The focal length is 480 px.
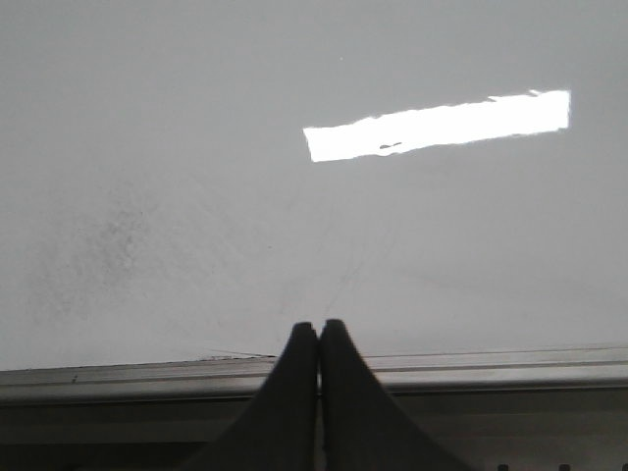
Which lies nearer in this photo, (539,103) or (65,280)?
(539,103)

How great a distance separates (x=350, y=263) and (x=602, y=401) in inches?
6.02

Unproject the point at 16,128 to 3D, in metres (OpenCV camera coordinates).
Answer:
(-0.245, -0.079, 0.394)

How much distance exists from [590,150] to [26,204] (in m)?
0.393

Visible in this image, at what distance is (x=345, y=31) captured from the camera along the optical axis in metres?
0.347

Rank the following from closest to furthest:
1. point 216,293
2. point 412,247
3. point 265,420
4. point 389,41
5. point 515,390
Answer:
point 265,420 → point 515,390 → point 412,247 → point 216,293 → point 389,41

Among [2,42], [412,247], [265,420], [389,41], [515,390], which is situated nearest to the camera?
[265,420]

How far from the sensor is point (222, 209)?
0.330m

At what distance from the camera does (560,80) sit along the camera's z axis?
30.0cm

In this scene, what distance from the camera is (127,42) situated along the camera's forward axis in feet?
1.289

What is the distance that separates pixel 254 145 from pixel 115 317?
15.0cm

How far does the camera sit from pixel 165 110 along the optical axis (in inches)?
14.36

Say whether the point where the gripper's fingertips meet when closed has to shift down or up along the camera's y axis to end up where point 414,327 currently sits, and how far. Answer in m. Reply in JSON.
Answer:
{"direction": "down", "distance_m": 0.027}

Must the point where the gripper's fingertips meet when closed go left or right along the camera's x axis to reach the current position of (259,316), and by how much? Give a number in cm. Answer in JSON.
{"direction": "left", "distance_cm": 3.7}

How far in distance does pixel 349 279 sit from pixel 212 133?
14.9cm

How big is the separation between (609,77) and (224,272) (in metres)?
0.268

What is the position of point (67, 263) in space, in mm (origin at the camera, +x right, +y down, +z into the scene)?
(-179, 27, 347)

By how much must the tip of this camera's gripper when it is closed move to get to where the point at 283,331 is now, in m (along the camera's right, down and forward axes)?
(-0.022, 0.033, 0.178)

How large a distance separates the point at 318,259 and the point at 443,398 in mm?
108

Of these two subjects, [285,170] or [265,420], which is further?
[285,170]

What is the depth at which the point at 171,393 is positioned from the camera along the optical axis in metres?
0.295

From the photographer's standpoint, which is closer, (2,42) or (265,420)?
(265,420)

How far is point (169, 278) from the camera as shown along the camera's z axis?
32.4cm

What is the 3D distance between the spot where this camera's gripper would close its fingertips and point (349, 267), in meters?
0.181

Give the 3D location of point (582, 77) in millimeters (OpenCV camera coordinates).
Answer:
(162, -91, 297)

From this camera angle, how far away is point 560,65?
30.3 centimetres

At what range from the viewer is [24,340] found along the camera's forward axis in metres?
0.336
